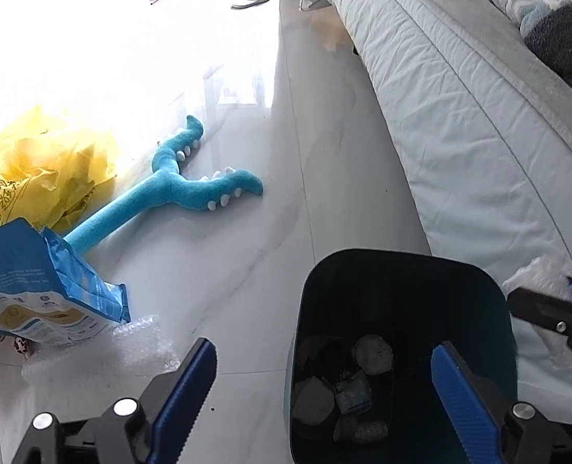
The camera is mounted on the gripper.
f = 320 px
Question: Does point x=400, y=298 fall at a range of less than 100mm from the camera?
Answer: no

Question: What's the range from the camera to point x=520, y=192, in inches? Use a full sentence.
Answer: The z-distance from the camera to point x=520, y=192 is 10.0in.

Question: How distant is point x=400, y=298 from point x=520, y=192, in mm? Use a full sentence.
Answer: As the crow flies, point x=520, y=192 to point x=400, y=298 is 189mm.

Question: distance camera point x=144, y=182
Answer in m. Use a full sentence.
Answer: The depth of point x=144, y=182 is 0.584m.

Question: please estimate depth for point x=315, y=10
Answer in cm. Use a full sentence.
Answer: The distance between the lens and point x=315, y=10 is 116.7cm.

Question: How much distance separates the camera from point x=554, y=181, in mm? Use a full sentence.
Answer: The z-distance from the camera to point x=554, y=181 is 219mm.

